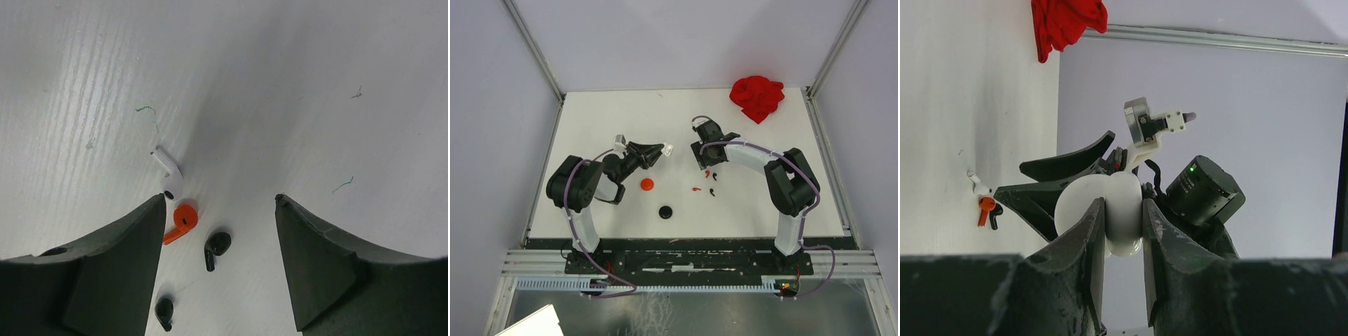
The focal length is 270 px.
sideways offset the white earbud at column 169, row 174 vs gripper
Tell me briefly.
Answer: For the white earbud at column 169, row 174: 3 cm left.
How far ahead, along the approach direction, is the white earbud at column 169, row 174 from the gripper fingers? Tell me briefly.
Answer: About 2 cm along the axis.
